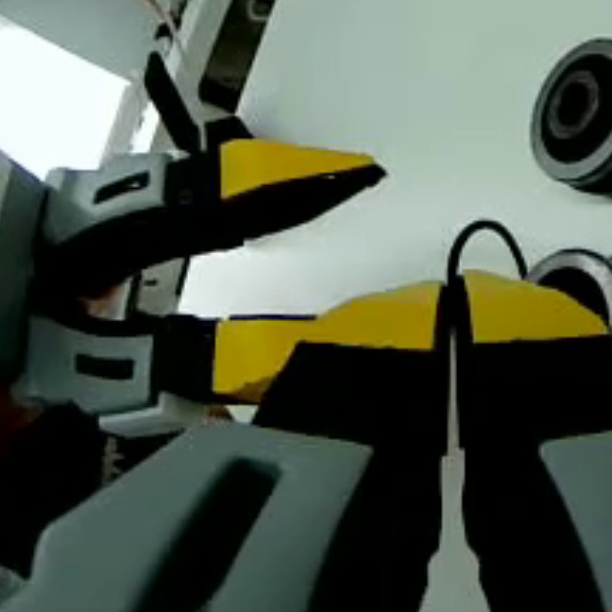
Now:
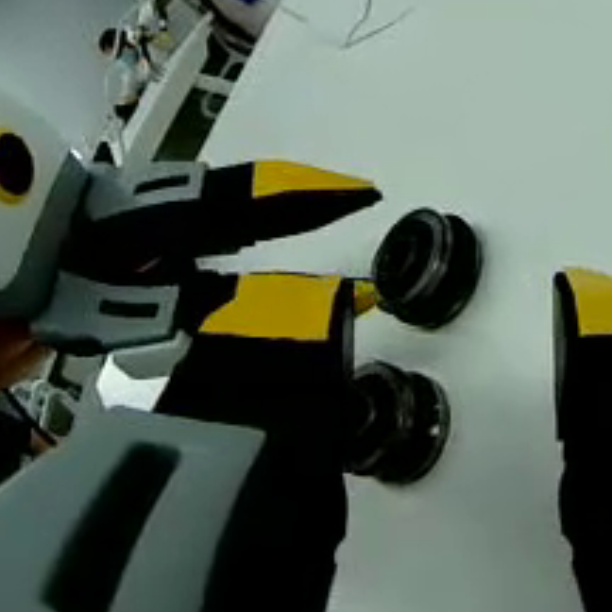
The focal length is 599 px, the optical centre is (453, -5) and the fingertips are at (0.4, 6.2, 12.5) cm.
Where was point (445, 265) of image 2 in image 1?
out of view
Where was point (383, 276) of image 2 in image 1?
[559, 133]
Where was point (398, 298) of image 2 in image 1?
[582, 161]
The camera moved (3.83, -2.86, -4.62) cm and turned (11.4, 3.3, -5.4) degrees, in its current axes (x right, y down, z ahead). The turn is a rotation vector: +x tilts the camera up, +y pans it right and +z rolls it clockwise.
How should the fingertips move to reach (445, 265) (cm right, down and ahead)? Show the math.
In image 1: out of view, so can't triangulate
Estimated depth: about 18.4 cm
Right of the camera: about -0.3 cm
Down from the camera: about 8.9 cm
Offset = (right, down, depth) - fingertips = (-0.3, 8.9, 18.4) - (0.4, 6.2, 12.5) = (-0.7, 2.7, 5.9) cm
Between the fingers? no
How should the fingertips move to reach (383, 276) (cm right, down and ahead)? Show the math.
In image 1: (559, 133)
Lens distortion: large, but it has little effect on this depth
Corrected for the turn = (559, 133) rotated by (-11.4, -3.3, 5.4) degrees = (510, 273)
Disparity in x = 510 - 383 = 127 px
Pixels from centre = 510 - 453 = 57 px
Depth = (focal length * move right - pixels from centre * move ahead) / disparity = (599 * 3.83 - 57 * (-4.62)) / 127 = (2294.17 - (-263.34)) / 127 = 2557.51 / 127 = 20.1 cm
Right of the camera: about -2.5 cm
Down from the camera: about 10.3 cm
Offset = (right, down, depth) - fingertips = (-2.5, 10.3, 20.1) - (0.4, 6.2, 12.5) = (-2.9, 4.1, 7.6) cm
Between the fingers? no
